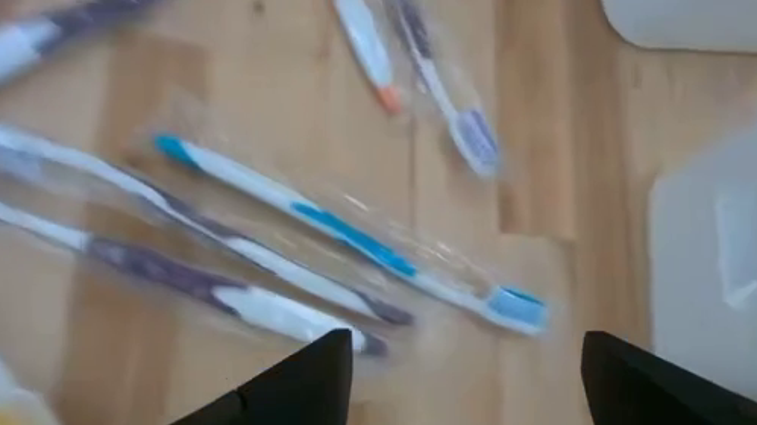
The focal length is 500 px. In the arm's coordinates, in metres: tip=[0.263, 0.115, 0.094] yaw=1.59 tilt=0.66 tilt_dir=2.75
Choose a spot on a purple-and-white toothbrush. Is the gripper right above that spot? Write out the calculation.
Purple-and-white toothbrush: at (5, 52)
Spot straight below the gripper: (370, 366)
Offset right in the image ≈ -0.144 m
Offset up in the image ≈ 0.111 m
Image right, in the arm's axes = (cos(yaw), sin(yaw)) = (cos(1.59), sin(1.59)) = (-0.019, 1.000)
Image up, in the arm's axes = (-sin(yaw), cos(yaw)) = (-1.000, -0.019)
Move = offset right × image right + offset up × image up = -0.144 × (-0.019, 1.000) + 0.111 × (-1.000, -0.019) = (-0.108, -0.146) m
New position = tip + move = (0.263, 0.115) + (-0.108, -0.146) = (0.155, -0.031) m
Length of the move = √((-0.108)² + (-0.146)²) = 0.182 m
Lined up (within 0.02 m)? 0.182 ≥ 0.02, so no
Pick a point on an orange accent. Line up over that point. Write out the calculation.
Orange accent: at (386, 91)
Spot straight below the gripper: (370, 366)
Offset right in the image ≈ 0.002 m
Offset up in the image ≈ 0.128 m
Image right, in the arm's axes = (cos(yaw), sin(yaw)) = (cos(1.59), sin(1.59)) = (-0.019, 1.000)
Image up, in the arm's axes = (-sin(yaw), cos(yaw)) = (-1.000, -0.019)
Move = offset right × image right + offset up × image up = 0.002 × (-0.019, 1.000) + 0.128 × (-1.000, -0.019) = (-0.128, 0.000) m
New position = tip + move = (0.263, 0.115) + (-0.128, 0.000) = (0.135, 0.115) m
Length of the move = √((-0.128)² + 0.000²) = 0.128 m
Already lined up (within 0.02 m)? 0.128 ≥ 0.02, so no
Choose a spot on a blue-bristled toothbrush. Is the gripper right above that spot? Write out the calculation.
Blue-bristled toothbrush: at (5, 137)
Spot straight below the gripper: (370, 366)
Offset right in the image ≈ -0.141 m
Offset up in the image ≈ 0.079 m
Image right, in the arm's axes = (cos(yaw), sin(yaw)) = (cos(1.59), sin(1.59)) = (-0.019, 1.000)
Image up, in the arm's axes = (-sin(yaw), cos(yaw)) = (-1.000, -0.019)
Move = offset right × image right + offset up × image up = -0.141 × (-0.019, 1.000) + 0.079 × (-1.000, -0.019) = (-0.076, -0.143) m
New position = tip + move = (0.263, 0.115) + (-0.076, -0.143) = (0.187, -0.028) m
Length of the move = √((-0.076)² + (-0.143)²) = 0.162 m
Lined up (within 0.02 m)? 0.162 ≥ 0.02, so no
